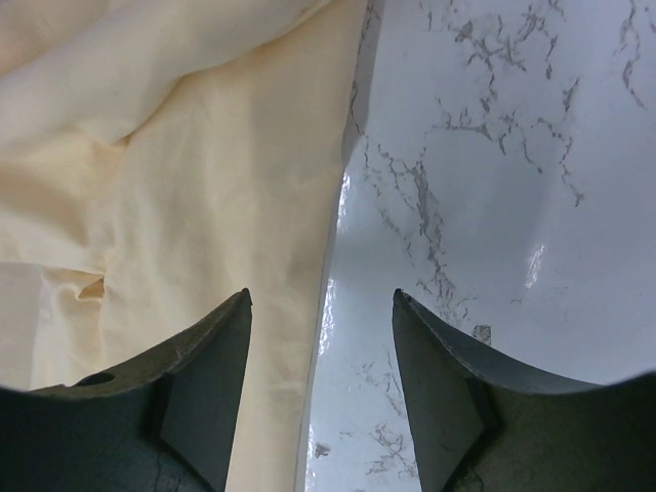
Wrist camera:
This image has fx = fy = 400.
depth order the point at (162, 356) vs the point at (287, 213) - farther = The point at (287, 213).
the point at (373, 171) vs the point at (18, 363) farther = The point at (18, 363).
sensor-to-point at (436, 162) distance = 14.8 cm.
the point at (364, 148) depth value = 15.6 cm.
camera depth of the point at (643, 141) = 12.4 cm.
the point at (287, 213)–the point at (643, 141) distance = 12.7 cm.
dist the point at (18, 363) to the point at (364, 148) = 28.5 cm.
